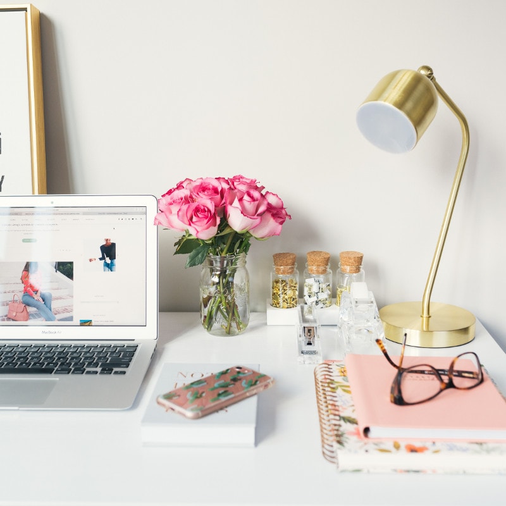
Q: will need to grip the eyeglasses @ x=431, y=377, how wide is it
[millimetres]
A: The eyeglasses @ x=431, y=377: about 116 mm.
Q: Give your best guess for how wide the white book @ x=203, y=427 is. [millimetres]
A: My estimate is 134 mm.
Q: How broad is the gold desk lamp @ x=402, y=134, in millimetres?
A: Just about 155 mm.
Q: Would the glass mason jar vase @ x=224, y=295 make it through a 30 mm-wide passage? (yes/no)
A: No.
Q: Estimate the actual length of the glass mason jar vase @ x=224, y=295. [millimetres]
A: Maybe 129 mm.
